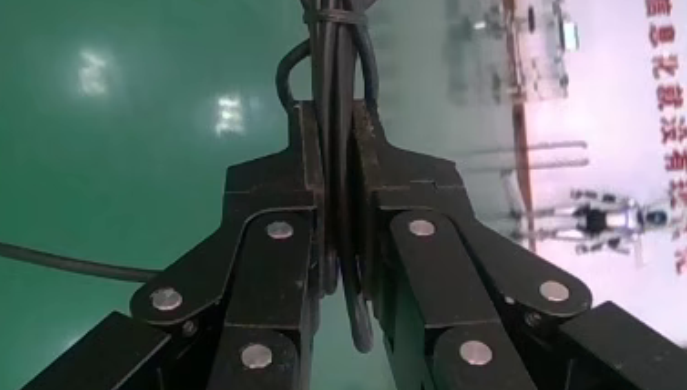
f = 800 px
[request] For the log: distance between the spot at pixel [350, 124] and the spot at pixel [664, 137]?
Options: 9.86 m | 5.05 m | 37.59 m | 19.26 m
[reply] 5.05 m
[request] Camera-to-spot at pixel [226, 303] range?
Options: 0.11 m | 0.07 m | 0.15 m | 0.23 m
[reply] 0.11 m
[request] Say the depth of the spot at pixel [667, 99].
Options: 4.82 m | 8.22 m | 14.02 m | 2.83 m
[reply] 4.82 m
[request] Say the depth of the spot at pixel [527, 68].
Options: 10.83 m | 4.95 m | 23.71 m
[reply] 4.95 m
[request] How far from the camera would you say the spot at pixel [664, 137] is?
Options: 2.46 m | 4.82 m
[reply] 4.82 m
[request] Let me know the depth of the spot at pixel [625, 70].
Options: 2.20 m | 3.26 m | 4.83 m
[reply] 4.83 m
[request] how far is it the spot at pixel [563, 70] to the spot at pixel [667, 99]
Options: 0.61 m | 0.30 m | 2.52 m | 1.24 m
[reply] 0.61 m
